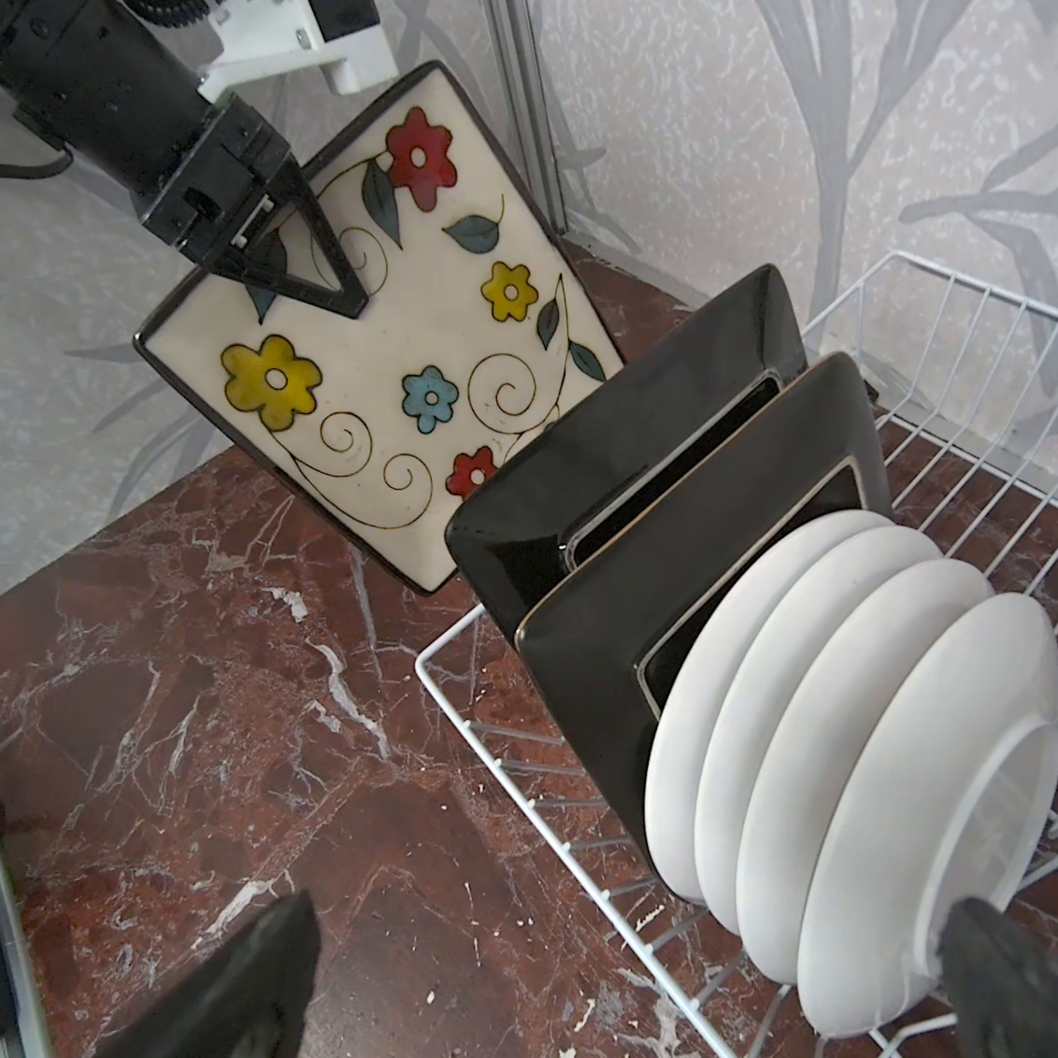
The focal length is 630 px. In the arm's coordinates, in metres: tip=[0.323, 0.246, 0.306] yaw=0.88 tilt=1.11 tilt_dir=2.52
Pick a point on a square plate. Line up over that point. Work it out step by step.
Square plate: pixel (608, 636)
Going straight down, the gripper lands at: (674, 1009)
Error right in the image ≈ -0.014 m
Error up in the image ≈ 0.105 m
Image right, in the arm's axes = (cos(yaw), sin(yaw)) = (cos(0.88), sin(0.88)) = (0.637, 0.771)
Image up, in the arm's axes = (-sin(yaw), cos(yaw)) = (-0.771, 0.637)
Move = error right × image right + error up × image up = -0.014 × (0.637, 0.771) + 0.105 × (-0.771, 0.637) = (-0.090, 0.056) m
New position = tip + move = (0.323, 0.246) + (-0.090, 0.056) = (0.233, 0.302) m
Distance to move = √((-0.090)² + 0.056²) = 0.106 m
Lined up to begin with (within 0.02 m)? 0.106 ≥ 0.02, so no
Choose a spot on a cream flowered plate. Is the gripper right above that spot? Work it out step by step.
Cream flowered plate: pixel (384, 406)
Going straight down, the gripper lands at: (674, 1009)
Error right in the image ≈ -0.159 m
Error up in the image ≈ 0.289 m
Image right, in the arm's axes = (cos(yaw), sin(yaw)) = (cos(0.88), sin(0.88)) = (0.637, 0.771)
Image up, in the arm's axes = (-sin(yaw), cos(yaw)) = (-0.771, 0.637)
Move = error right × image right + error up × image up = -0.159 × (0.637, 0.771) + 0.289 × (-0.771, 0.637) = (-0.324, 0.062) m
New position = tip + move = (0.323, 0.246) + (-0.324, 0.062) = (-0.001, 0.308) m
Distance to move = √((-0.324)² + 0.062²) = 0.330 m
Lined up (within 0.02 m)? 0.330 ≥ 0.02, so no
